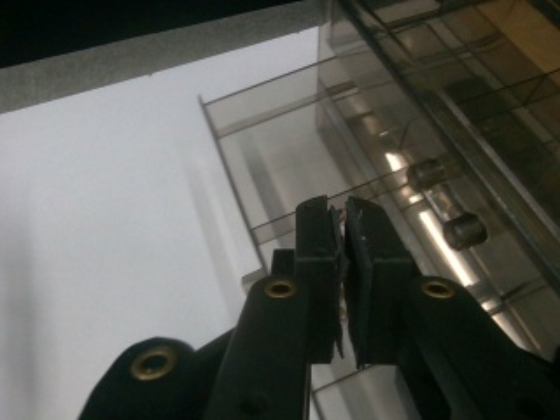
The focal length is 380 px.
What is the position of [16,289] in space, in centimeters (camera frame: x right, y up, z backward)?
(-14.8, -4.5, -22.1)

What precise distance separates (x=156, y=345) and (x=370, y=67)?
0.480ft

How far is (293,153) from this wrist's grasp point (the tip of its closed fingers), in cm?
15.2

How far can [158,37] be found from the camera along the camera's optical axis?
1.232 meters

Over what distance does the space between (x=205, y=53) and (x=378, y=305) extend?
1247 millimetres

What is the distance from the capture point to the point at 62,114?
286mm

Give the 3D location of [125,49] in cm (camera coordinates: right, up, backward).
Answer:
(-48.3, 50.1, -120.9)

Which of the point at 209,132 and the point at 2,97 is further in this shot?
the point at 2,97

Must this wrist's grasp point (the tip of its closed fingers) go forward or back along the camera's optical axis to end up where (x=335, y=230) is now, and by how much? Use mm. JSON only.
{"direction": "back", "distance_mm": 21}

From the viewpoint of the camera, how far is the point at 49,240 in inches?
9.25

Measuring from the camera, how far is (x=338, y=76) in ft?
0.649

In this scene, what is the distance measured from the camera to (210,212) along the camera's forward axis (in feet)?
0.781

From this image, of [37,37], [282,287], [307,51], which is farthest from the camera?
[37,37]

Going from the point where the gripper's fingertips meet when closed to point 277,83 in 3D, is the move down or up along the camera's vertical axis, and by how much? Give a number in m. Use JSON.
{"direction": "up", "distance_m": 0.075}

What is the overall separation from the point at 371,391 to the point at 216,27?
1293 millimetres

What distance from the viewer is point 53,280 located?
0.222 metres

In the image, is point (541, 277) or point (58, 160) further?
point (58, 160)

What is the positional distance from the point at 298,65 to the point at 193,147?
11.1 centimetres

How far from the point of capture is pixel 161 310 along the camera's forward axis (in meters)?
0.210

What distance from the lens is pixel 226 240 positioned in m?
0.228

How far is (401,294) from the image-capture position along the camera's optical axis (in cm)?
7.4

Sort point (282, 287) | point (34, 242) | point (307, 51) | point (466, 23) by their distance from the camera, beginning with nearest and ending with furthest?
point (282, 287)
point (466, 23)
point (34, 242)
point (307, 51)

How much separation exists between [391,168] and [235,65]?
183mm

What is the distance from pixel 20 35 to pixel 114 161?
1122 mm

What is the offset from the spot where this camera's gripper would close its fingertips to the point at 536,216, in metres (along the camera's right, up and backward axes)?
(0.065, 0.005, -0.001)

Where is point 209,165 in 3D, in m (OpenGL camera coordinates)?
(-0.047, 0.030, -0.256)

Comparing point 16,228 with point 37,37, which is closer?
point 16,228
